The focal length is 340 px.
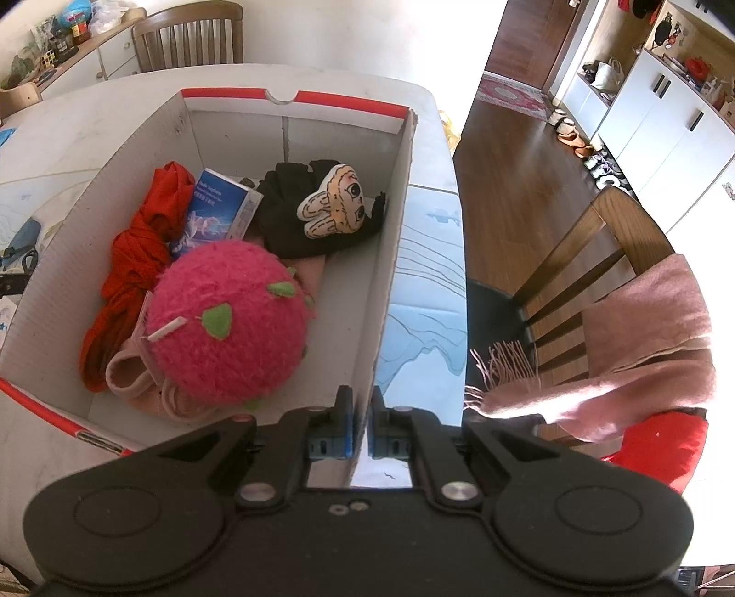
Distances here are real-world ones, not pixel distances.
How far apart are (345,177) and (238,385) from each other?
0.511ft

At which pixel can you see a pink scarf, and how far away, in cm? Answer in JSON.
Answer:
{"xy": [643, 349], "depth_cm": 33.6}

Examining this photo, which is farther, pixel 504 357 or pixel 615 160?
pixel 615 160

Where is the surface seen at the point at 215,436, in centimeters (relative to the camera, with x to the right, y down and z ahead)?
(-3.6, 3.0, 7.5)

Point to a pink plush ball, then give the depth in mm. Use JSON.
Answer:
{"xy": [230, 316], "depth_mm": 154}

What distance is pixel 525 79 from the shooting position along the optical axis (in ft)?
7.069

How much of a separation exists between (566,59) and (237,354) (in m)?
3.154

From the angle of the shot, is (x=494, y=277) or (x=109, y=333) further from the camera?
(x=494, y=277)

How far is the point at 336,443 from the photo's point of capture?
0.094 m

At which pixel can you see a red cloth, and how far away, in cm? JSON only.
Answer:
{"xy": [137, 257], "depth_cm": 20.4}

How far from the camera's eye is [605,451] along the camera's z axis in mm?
408

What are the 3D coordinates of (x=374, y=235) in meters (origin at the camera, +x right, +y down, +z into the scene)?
(0.010, -0.067, 0.281)

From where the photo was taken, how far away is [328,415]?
10.0cm

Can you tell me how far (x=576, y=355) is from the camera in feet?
1.700

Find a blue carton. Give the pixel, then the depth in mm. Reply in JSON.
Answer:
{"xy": [216, 206], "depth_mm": 221}

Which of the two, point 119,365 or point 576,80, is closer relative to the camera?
point 119,365

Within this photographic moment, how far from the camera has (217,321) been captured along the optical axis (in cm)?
15.0

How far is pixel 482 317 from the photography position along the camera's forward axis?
0.643 meters

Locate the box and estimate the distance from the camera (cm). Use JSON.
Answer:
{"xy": [294, 115], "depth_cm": 24.3}

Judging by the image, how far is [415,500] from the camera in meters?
0.056

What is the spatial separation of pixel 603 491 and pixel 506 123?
2357 mm

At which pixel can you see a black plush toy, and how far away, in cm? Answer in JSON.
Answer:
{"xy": [317, 206], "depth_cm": 22.2}

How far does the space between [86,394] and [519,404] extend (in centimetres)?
54.4
